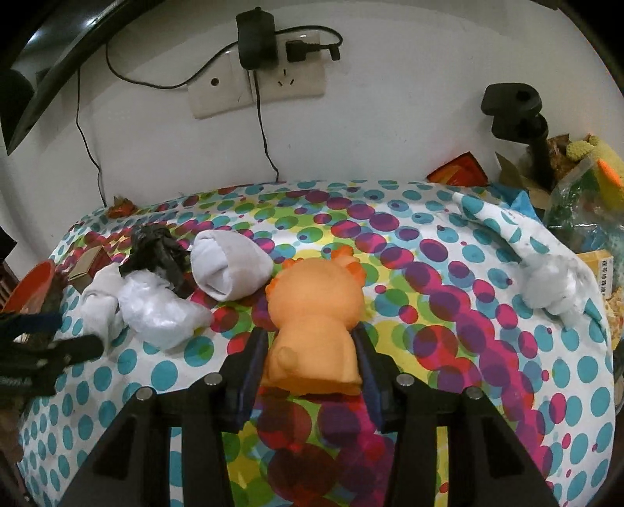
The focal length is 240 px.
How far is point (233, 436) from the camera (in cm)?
10.7
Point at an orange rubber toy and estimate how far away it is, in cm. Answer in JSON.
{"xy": [315, 298], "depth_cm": 10.7}
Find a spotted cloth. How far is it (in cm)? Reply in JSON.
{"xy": [438, 252], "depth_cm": 18.8}
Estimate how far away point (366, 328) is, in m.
0.149
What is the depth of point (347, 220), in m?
0.235
